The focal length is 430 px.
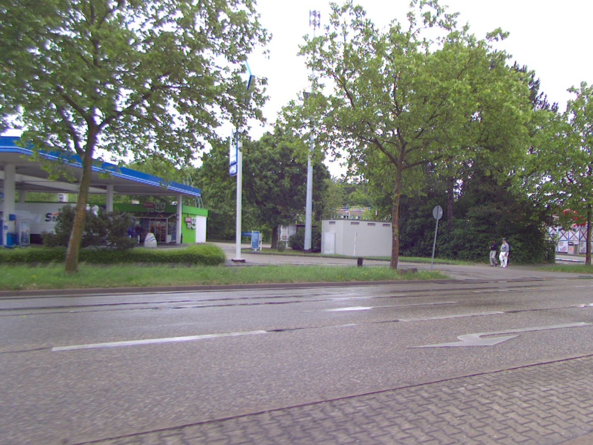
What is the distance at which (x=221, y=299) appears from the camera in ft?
35.4

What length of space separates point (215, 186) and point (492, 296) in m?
24.5

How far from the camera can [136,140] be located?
1742cm

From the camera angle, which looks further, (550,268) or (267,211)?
(267,211)

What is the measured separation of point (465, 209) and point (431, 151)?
1454 centimetres

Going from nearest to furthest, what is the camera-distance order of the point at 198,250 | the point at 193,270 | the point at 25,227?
the point at 193,270 < the point at 198,250 < the point at 25,227

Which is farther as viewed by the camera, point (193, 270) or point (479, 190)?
point (479, 190)

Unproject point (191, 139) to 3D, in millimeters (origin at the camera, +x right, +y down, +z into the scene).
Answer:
(-3150, -2397, 13383)

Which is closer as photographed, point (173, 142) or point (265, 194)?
point (173, 142)

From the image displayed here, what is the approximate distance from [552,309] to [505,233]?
22371 mm

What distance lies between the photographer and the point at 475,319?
849 cm

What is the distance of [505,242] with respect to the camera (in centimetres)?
2639

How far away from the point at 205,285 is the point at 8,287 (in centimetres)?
509

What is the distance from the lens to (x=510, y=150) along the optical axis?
54.6 ft

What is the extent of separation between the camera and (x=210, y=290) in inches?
496

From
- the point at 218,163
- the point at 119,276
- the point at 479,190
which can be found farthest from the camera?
the point at 218,163

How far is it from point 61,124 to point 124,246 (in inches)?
200

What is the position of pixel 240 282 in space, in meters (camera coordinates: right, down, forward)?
(-1.83, 1.89, 14.32)

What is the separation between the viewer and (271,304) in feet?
33.3

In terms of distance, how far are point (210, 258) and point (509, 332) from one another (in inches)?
586

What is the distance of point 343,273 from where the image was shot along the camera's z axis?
655 inches

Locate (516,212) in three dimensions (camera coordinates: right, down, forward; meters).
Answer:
(15.87, -0.69, 30.42)

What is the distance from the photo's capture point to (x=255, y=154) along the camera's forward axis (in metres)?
32.6
